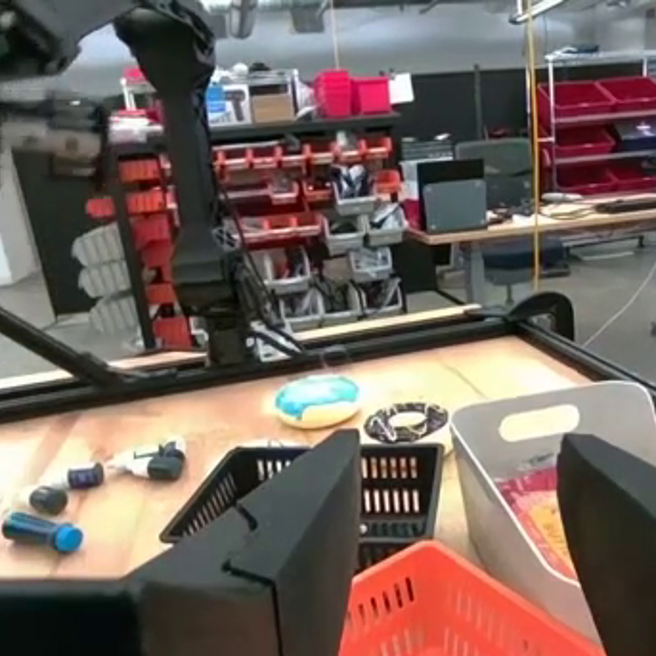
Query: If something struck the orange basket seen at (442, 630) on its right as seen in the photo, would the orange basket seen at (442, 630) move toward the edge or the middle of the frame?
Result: The middle.
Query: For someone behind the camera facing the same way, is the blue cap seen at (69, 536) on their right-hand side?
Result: No.
